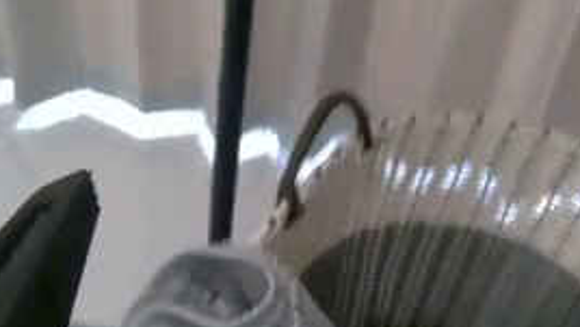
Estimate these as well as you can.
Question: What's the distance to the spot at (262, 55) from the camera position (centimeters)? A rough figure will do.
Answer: Around 136 centimeters

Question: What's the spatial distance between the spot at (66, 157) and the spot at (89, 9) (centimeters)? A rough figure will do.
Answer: Around 31 centimeters

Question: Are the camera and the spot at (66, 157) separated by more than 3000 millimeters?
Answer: No

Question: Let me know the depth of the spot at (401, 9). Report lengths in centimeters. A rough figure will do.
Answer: Around 129 centimeters

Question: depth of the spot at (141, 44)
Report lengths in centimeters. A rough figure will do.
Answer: Around 141 centimeters

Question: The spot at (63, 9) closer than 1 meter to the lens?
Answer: No

